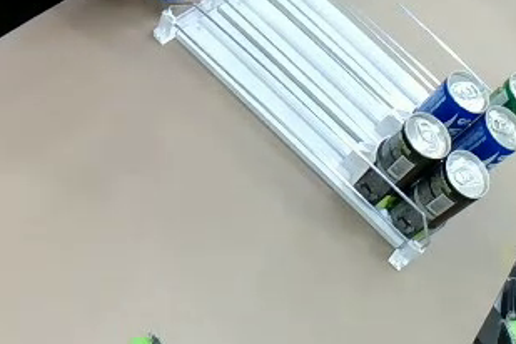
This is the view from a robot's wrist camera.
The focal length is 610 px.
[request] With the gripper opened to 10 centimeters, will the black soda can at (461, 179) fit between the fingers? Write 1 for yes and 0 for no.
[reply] 1
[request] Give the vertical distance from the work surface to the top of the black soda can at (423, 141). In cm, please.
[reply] 12.7 centimeters.
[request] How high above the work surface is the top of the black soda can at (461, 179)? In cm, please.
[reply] 12.5 centimeters.
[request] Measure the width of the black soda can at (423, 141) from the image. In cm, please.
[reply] 4.9 centimeters.
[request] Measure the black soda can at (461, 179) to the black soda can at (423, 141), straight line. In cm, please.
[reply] 5.3 centimeters.
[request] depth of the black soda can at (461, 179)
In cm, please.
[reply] 56.3 centimeters.
